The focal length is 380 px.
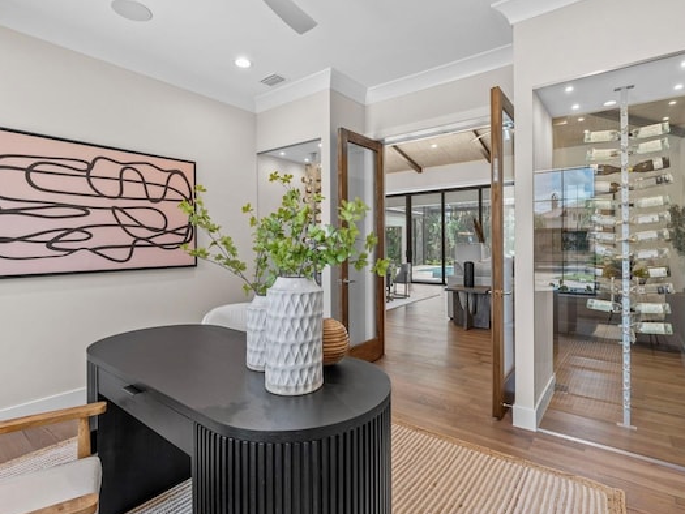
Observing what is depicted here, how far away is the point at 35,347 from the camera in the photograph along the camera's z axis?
2874 mm

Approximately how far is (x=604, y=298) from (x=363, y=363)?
91.1 inches

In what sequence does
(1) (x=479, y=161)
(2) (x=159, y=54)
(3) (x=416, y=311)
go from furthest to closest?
(1) (x=479, y=161) → (3) (x=416, y=311) → (2) (x=159, y=54)

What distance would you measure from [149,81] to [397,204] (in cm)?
784

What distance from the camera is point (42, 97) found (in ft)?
9.57

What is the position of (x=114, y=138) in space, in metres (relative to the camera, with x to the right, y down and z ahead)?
(-1.93, -1.00, 3.28)

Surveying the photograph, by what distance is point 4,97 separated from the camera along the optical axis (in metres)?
2.75

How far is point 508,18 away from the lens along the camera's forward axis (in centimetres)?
261

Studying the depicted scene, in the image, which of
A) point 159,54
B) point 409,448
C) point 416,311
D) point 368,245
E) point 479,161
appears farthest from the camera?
point 479,161

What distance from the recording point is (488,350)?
4.43 m

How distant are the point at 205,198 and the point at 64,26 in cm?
167

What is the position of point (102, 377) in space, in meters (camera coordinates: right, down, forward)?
(-0.95, 0.48, 1.54)

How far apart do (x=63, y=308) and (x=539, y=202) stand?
3672mm

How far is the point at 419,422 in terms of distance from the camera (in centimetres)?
272

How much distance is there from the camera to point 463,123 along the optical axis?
3.44m

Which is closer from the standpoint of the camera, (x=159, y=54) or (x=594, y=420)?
(x=594, y=420)

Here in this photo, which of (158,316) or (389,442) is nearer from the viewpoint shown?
(389,442)

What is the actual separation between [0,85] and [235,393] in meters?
3.05

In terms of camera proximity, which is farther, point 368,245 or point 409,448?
point 409,448

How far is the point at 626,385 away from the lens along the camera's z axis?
8.55ft

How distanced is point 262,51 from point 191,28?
0.59 metres

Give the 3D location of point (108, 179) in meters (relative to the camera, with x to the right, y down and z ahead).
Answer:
(-1.94, -0.65, 3.22)

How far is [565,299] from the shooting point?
2940 millimetres
